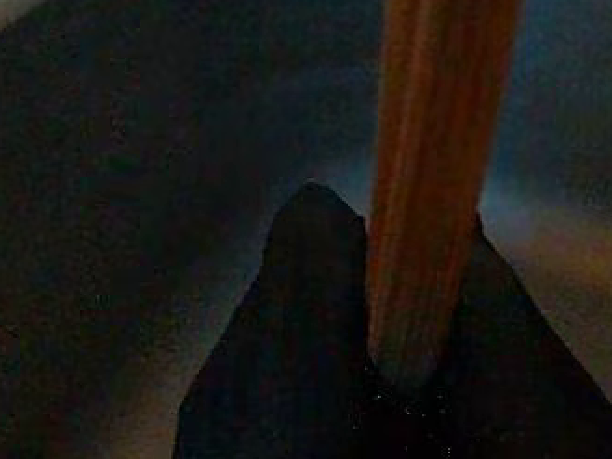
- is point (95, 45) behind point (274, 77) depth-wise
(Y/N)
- N
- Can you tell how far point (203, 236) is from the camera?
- approx. 268 mm
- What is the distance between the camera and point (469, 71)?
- approx. 54 mm
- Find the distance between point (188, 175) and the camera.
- approx. 247 mm
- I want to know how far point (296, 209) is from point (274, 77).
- approx. 190 mm
